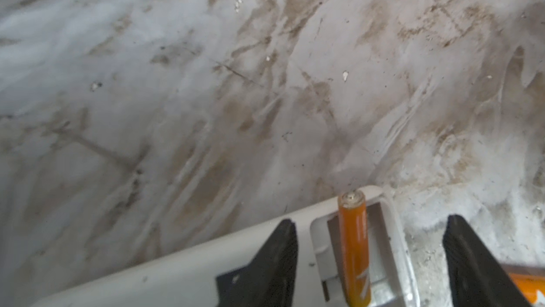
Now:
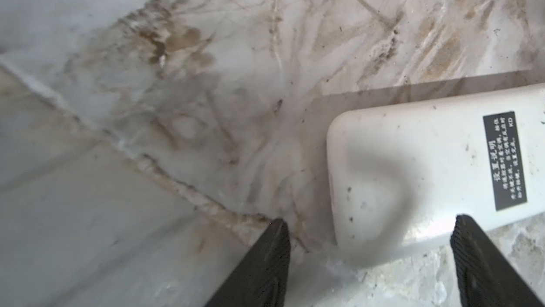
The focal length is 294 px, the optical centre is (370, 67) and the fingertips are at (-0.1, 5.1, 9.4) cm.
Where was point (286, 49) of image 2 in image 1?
out of view
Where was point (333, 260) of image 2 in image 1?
out of view
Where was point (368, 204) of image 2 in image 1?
out of view
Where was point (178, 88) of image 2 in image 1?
out of view
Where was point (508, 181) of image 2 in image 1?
out of view
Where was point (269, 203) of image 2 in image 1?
out of view
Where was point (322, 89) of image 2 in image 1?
[35, 265]
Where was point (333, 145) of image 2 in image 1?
out of view
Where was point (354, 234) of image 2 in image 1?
out of view
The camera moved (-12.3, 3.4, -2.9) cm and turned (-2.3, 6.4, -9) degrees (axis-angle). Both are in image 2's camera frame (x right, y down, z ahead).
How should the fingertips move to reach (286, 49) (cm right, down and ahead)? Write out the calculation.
In image 1: out of view, so can't triangulate
Depth ≈ 12.2 cm
Right of the camera = (x - centre x) × depth / focal length = (286 - 370) × 12.2 / 294 = -3.5 cm
Down from the camera = (y - centre y) × depth / focal length = (49 - 67) × 12.2 / 294 = -0.7 cm
Offset = (right, down, depth) - fingertips = (-3.5, -0.7, 12.2) - (-0.1, 5.1, 9.4) = (-3.4, -5.8, 2.8) cm
Would the fingertips close on that exact spot? no
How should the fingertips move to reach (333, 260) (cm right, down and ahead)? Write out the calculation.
In image 1: out of view, so can't triangulate
Depth ≈ 11.9 cm
Right of the camera ≈ -1.5 cm
Down from the camera ≈ 7.3 cm
Offset = (right, down, depth) - fingertips = (-1.5, 7.3, 11.9) - (-0.1, 5.1, 9.4) = (-1.4, 2.2, 2.5) cm
Would the fingertips close on that exact spot? no
